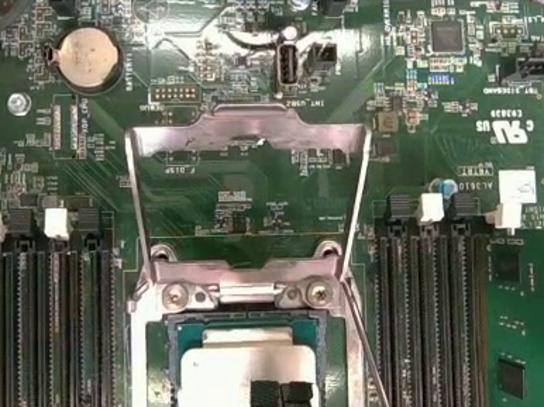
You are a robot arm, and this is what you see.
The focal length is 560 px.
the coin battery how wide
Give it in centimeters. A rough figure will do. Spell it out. two centimetres
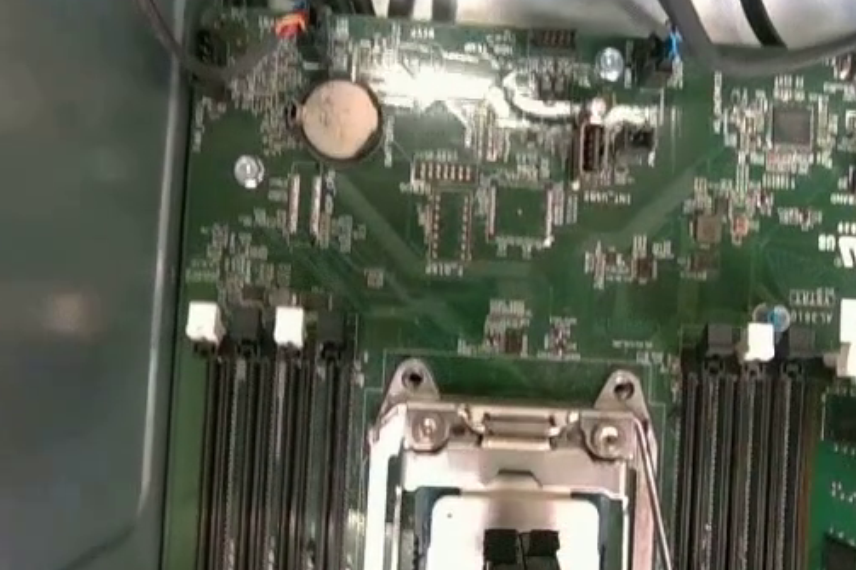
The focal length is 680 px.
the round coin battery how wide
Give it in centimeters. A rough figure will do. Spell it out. two centimetres
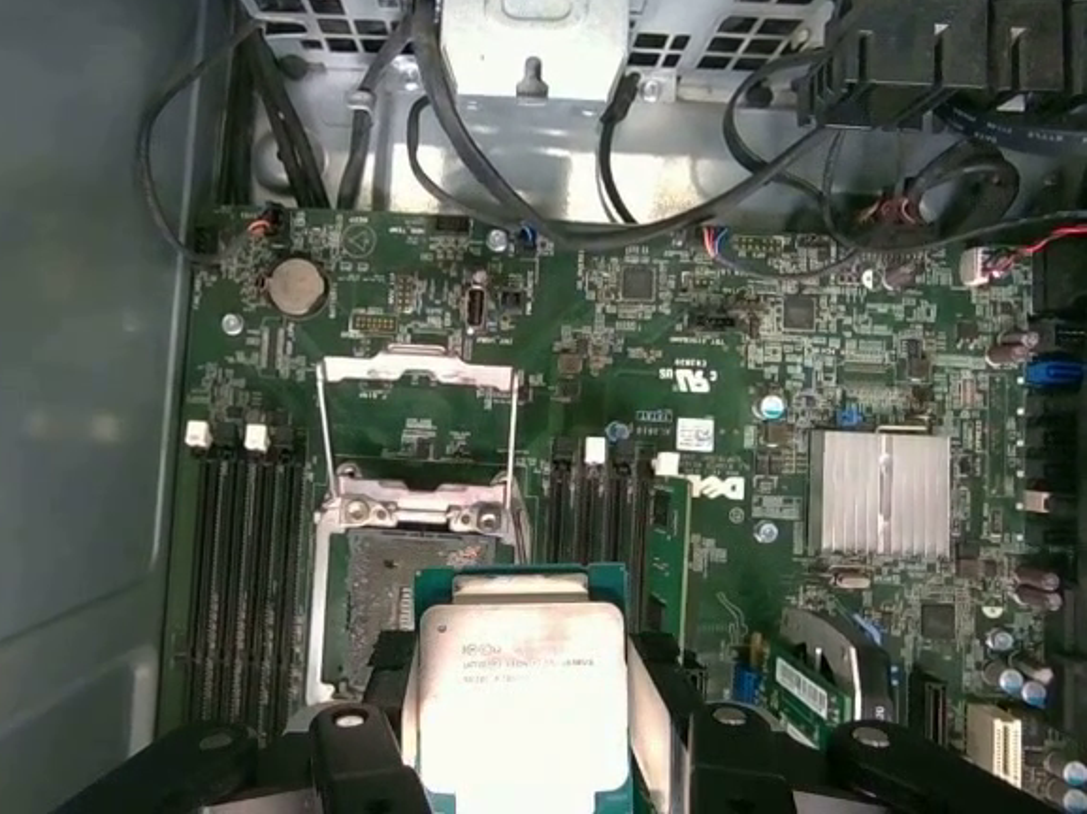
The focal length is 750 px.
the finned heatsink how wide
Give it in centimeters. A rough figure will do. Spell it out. five centimetres
